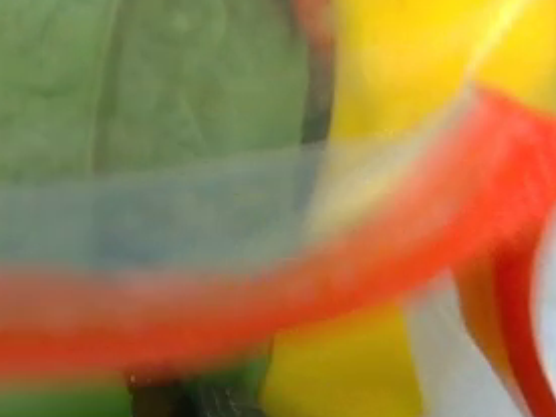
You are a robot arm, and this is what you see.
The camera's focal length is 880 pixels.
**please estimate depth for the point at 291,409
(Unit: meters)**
0.164 m from the camera.

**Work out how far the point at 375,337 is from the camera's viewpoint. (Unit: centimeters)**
That's 17.1 cm.

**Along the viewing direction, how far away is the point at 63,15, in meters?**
About 0.152 m from the camera.

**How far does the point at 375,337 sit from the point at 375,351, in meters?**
0.003 m

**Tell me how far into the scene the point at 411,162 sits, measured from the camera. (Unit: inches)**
Roughly 6.6 in.

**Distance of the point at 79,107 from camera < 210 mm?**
Yes

